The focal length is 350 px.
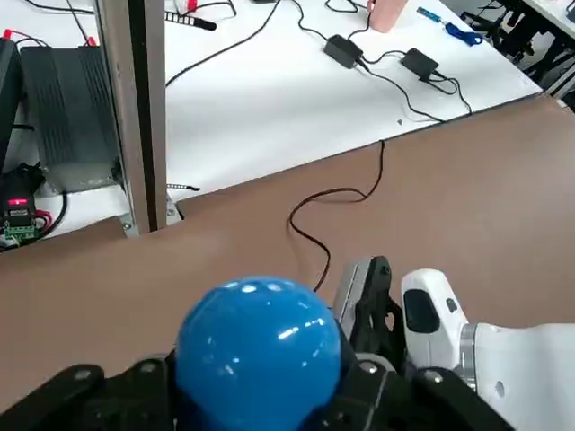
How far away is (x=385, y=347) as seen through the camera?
25.3cm

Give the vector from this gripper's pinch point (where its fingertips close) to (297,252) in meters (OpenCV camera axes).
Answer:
(0.021, -0.003, 0.363)

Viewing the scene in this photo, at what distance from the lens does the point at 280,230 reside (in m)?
0.53

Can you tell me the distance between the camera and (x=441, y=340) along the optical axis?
0.24 metres

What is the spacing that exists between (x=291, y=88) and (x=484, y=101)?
0.56 meters

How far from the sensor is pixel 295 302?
0.371ft

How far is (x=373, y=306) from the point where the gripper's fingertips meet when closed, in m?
0.12

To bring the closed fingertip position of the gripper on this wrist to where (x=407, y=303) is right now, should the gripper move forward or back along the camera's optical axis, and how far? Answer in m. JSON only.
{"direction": "forward", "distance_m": 0.104}

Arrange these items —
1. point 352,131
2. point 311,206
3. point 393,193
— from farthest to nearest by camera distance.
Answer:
point 352,131, point 393,193, point 311,206

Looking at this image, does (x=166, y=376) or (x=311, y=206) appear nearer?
(x=166, y=376)

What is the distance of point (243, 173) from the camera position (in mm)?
576

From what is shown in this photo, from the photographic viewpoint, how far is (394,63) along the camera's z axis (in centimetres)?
92.4

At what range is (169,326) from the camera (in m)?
0.41

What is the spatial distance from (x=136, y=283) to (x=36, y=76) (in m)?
0.35

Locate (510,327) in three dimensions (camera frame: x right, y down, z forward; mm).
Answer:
(354, 171, 551)

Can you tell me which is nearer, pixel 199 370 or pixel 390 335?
pixel 199 370

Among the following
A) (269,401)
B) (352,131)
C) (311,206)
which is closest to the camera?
(269,401)

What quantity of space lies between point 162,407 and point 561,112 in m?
1.32

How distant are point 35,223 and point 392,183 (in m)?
0.57

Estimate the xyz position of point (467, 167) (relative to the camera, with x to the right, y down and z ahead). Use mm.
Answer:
(387, -115, 752)

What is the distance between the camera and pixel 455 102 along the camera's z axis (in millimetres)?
897

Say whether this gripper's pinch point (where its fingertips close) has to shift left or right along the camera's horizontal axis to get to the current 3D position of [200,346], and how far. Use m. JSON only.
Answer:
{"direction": "left", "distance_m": 0.018}

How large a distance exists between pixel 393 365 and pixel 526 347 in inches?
3.36

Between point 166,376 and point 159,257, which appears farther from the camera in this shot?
point 159,257

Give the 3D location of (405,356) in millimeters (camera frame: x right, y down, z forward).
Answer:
(86, 101, 257)

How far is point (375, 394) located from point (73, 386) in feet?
0.27

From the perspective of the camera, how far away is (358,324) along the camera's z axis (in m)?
0.24
